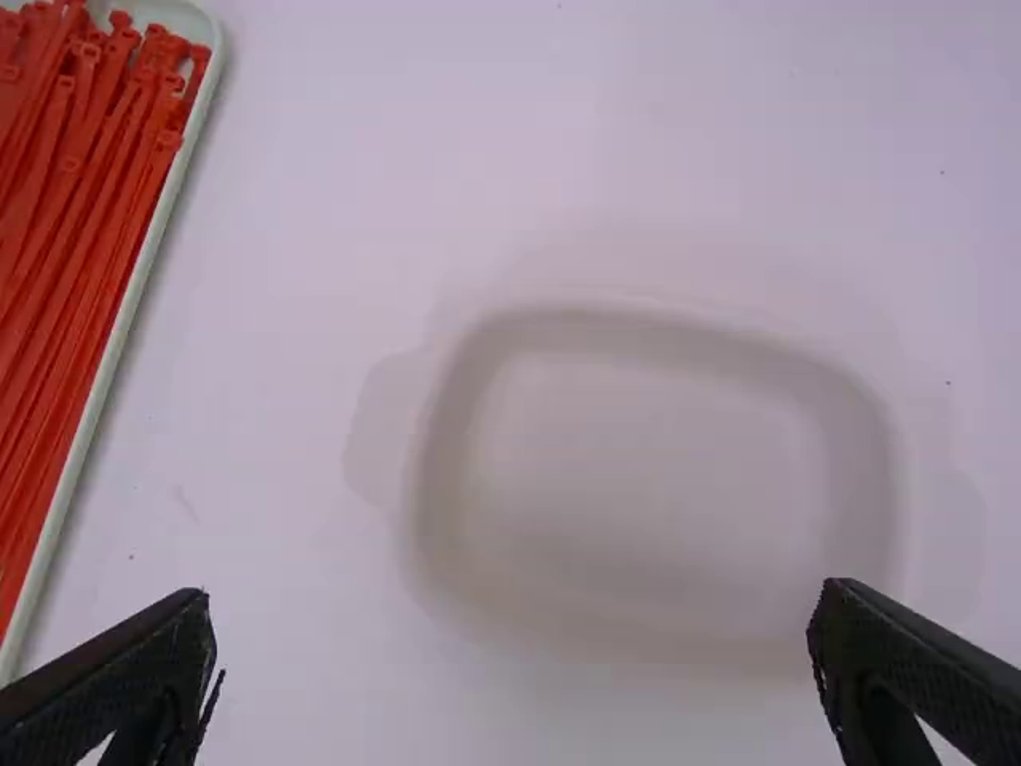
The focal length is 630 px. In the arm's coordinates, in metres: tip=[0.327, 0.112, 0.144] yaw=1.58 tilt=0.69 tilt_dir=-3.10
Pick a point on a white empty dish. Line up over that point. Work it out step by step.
White empty dish: at (646, 469)
Where the gripper would land: (533, 569)
Error right in the image ≈ 0.050 m
Error up in the image ≈ 0.042 m
Image right, in the arm's axes = (cos(yaw), sin(yaw)) = (cos(1.58), sin(1.58)) = (-0.009, 1.000)
Image up, in the arm's axes = (-sin(yaw), cos(yaw)) = (-1.000, -0.009)
Move = error right × image right + error up × image up = 0.050 × (-0.009, 1.000) + 0.042 × (-1.000, -0.009) = (-0.042, 0.050) m
Target = tip + move = (0.327, 0.112) + (-0.042, 0.050) = (0.285, 0.162) m
Length of the move = √((-0.042)² + 0.050²) = 0.065 m
Lined up to begin with (within 0.02 m)? 0.065 ≥ 0.02, so no
